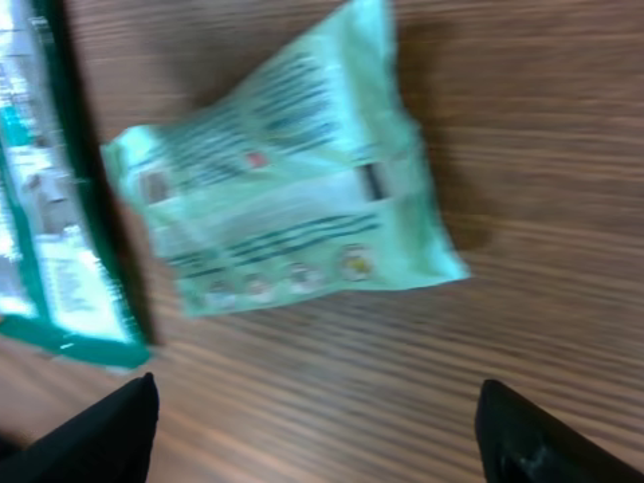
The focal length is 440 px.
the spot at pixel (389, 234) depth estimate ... 125 millimetres
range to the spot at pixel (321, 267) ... 139 millimetres
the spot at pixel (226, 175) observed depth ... 140 millimetres
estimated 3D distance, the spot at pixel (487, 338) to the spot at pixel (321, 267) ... 60 millimetres
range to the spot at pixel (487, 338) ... 144 millimetres
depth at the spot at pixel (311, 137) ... 121 millimetres
